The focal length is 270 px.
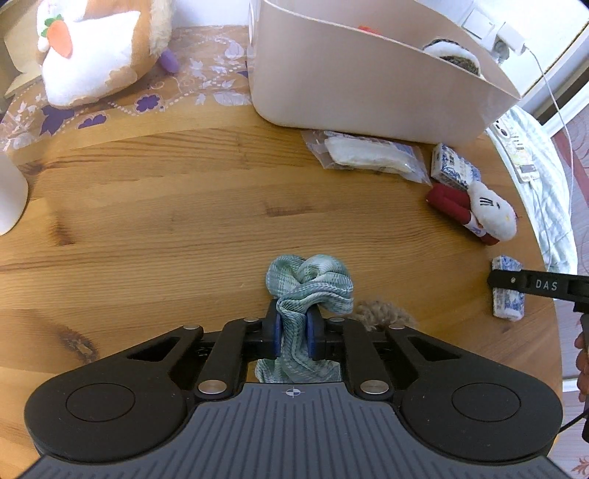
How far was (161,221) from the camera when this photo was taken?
0.178 meters

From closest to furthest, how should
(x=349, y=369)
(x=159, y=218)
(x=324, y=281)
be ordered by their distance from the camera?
1. (x=349, y=369)
2. (x=324, y=281)
3. (x=159, y=218)

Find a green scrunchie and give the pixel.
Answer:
(309, 286)

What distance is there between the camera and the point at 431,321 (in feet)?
0.624

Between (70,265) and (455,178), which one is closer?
(70,265)

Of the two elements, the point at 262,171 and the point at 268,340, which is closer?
the point at 268,340

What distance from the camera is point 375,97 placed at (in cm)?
18.0

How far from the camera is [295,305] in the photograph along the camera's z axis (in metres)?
0.125

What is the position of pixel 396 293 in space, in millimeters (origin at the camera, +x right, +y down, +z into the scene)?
(74, 34, 193)

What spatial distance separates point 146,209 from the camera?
0.586 feet

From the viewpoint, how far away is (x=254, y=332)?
0.102 m

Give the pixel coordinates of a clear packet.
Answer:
(368, 157)

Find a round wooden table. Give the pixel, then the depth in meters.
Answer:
(147, 206), 0.179 meters

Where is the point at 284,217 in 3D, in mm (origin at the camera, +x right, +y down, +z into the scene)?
(-9, -22, 195)

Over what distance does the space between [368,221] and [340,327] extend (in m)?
0.124

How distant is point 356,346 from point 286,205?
0.135 m

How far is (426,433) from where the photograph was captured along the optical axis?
0.042 metres

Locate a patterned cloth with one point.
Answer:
(147, 105)

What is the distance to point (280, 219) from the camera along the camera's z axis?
7.65 inches

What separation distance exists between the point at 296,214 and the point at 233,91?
14.6 centimetres

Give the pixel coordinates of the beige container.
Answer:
(361, 88)

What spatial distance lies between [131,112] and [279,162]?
0.529 ft
